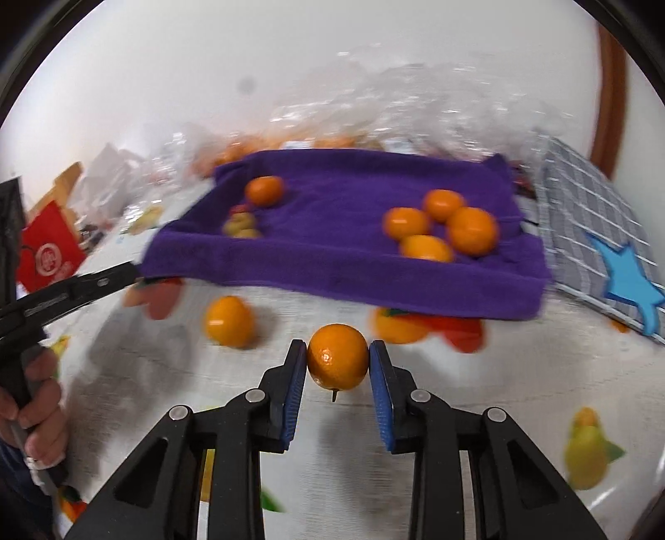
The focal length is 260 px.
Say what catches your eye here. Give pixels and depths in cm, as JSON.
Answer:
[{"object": "purple towel", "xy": [333, 266], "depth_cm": 16.9}, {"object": "small orange", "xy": [338, 363], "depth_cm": 10.2}]

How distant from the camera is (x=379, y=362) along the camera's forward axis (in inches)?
3.88

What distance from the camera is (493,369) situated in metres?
0.14

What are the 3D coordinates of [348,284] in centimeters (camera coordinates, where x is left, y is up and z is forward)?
(-0.8, -0.1, 17.3)

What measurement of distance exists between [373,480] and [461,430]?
0.229 ft

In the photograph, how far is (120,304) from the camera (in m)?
0.19

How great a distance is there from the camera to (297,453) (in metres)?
0.11

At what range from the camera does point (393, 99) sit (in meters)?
0.32

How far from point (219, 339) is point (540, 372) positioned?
0.22 metres

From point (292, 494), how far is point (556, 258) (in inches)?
10.68

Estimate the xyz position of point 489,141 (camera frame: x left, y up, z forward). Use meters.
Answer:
(-0.211, 0.195, 0.271)

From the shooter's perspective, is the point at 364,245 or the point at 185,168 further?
the point at 185,168

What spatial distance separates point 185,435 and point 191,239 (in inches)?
7.00

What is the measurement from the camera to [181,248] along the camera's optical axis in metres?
0.20

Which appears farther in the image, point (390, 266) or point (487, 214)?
point (487, 214)

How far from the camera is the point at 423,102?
0.30 metres

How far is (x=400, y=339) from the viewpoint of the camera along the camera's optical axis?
159 millimetres

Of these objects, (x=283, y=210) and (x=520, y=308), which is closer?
(x=520, y=308)
